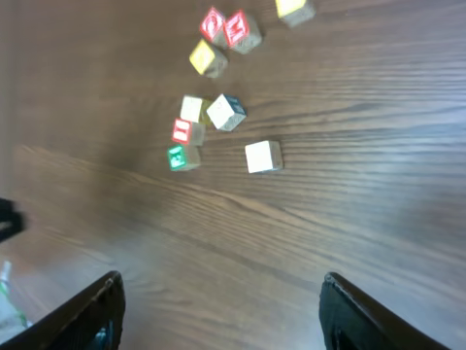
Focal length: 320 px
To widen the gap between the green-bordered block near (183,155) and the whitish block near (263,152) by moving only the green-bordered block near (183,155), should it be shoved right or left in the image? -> left
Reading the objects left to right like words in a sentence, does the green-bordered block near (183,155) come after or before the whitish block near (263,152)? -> before
